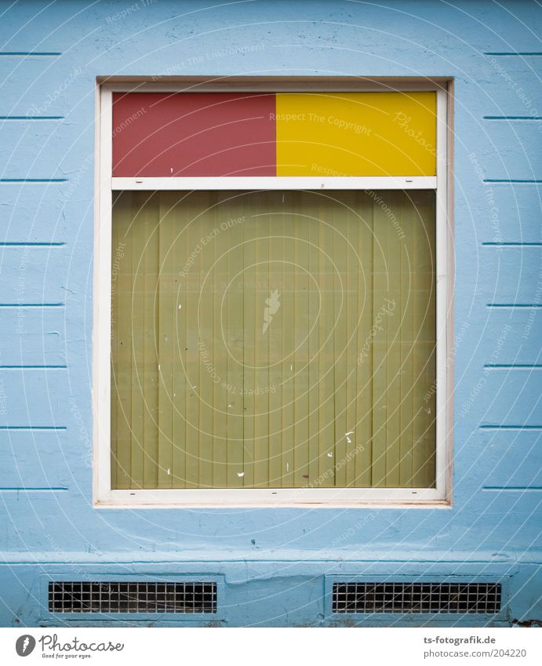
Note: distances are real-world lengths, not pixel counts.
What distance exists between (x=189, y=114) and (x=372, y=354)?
5.70 feet

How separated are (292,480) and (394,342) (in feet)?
3.27

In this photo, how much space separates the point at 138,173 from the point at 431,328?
1.91 m

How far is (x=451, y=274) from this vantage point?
4.43 metres

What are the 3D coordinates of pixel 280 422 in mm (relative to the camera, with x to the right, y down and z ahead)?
(55, 518, 4500)

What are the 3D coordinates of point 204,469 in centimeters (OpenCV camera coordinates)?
(-39, 79, 449)

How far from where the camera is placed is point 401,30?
171 inches

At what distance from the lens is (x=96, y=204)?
441cm

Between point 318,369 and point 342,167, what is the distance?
1.17m

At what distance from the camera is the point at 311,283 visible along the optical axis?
4.50m

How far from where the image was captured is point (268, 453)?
4492 mm

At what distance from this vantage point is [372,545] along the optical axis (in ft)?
14.2

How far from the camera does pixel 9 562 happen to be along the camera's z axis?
4.27 m

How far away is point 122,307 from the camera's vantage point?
4492 millimetres

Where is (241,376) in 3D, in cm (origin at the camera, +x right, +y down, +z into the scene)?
(-17, 25, 449)

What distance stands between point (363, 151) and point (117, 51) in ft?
4.90

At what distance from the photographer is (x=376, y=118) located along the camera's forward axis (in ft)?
14.6

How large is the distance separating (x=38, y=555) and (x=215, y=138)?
254 centimetres
